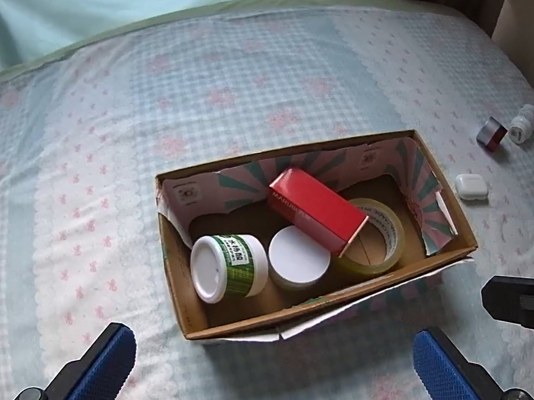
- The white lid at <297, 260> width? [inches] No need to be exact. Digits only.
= 3
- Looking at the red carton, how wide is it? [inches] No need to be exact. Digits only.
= 2
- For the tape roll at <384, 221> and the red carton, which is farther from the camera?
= tape roll
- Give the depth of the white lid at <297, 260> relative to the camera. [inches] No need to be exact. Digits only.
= 14
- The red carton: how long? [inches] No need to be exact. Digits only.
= 4
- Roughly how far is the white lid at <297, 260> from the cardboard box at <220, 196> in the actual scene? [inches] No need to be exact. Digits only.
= 5
